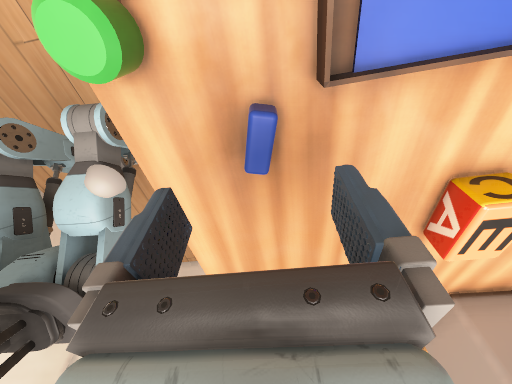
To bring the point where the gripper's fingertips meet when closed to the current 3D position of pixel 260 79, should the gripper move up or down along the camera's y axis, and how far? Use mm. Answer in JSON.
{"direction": "up", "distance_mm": 82}

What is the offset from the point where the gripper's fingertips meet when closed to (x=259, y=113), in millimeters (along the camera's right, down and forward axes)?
(3, -57, 5)

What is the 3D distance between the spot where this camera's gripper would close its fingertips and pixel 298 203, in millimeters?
94

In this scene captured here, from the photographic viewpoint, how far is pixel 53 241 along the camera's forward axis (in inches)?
57.01

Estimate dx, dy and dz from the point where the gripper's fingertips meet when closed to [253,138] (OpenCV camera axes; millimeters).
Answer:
(-1, -43, 14)

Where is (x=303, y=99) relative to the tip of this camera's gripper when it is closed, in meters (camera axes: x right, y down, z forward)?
(0.035, -0.072, 0.018)

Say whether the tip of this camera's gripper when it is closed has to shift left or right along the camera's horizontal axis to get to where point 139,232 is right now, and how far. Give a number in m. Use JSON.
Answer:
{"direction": "left", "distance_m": 0.054}

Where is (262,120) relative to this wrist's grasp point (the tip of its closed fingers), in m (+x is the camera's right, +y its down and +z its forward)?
(0.005, -0.053, 0.006)

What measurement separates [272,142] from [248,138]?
0.017m

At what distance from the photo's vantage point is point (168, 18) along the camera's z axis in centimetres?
12.2

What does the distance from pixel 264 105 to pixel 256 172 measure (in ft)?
0.161

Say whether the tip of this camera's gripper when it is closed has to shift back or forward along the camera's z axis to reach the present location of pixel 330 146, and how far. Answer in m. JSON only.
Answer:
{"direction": "forward", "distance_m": 0.042}

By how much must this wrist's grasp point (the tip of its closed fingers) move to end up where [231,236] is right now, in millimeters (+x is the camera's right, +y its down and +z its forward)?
(-28, 48, 118)

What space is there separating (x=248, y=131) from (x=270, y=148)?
2.0 centimetres

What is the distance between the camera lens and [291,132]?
165mm

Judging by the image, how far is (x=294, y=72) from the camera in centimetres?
13.9

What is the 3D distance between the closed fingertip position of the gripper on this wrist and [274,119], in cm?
5.5

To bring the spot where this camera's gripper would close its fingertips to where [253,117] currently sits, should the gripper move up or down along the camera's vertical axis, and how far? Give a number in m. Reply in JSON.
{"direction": "up", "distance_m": 0.054}

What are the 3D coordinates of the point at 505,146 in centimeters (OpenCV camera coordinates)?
(20.4, -3.7, 17.1)

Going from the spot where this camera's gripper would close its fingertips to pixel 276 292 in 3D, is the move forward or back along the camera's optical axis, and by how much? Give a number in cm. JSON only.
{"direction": "back", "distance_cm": 7.2}
